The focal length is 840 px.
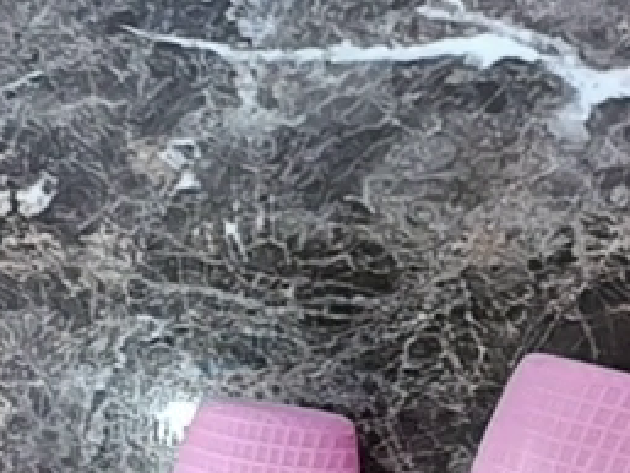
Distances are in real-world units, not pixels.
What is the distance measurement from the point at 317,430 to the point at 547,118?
96 millimetres

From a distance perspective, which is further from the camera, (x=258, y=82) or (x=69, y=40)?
(x=69, y=40)

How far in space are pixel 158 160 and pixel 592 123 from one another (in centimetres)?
12.3

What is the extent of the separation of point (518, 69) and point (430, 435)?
9.4cm

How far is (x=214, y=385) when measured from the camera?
0.220 meters

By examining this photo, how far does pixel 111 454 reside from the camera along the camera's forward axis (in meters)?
0.227

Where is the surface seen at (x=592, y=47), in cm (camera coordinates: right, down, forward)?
(7.0, -4.8, 20.2)

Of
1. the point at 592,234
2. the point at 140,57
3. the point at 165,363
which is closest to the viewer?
the point at 592,234

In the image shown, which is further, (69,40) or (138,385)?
(69,40)

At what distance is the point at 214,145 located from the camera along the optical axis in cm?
23.7

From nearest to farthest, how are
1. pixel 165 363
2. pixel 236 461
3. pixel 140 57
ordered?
pixel 236 461
pixel 165 363
pixel 140 57

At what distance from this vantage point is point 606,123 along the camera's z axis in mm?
197

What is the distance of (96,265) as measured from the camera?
24.3cm

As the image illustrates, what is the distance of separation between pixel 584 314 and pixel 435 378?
3.9 centimetres

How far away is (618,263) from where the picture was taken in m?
0.188

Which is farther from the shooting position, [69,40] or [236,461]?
[69,40]

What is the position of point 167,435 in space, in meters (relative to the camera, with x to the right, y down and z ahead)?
(-0.040, 0.054, 0.222)

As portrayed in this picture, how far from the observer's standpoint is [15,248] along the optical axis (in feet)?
0.843

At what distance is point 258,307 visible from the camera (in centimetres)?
22.0

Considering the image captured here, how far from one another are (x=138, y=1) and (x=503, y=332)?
0.516 ft

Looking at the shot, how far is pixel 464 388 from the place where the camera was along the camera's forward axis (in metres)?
0.195

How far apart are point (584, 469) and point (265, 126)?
0.132m

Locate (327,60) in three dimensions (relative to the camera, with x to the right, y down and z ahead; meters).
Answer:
(0.003, -0.049, 0.230)
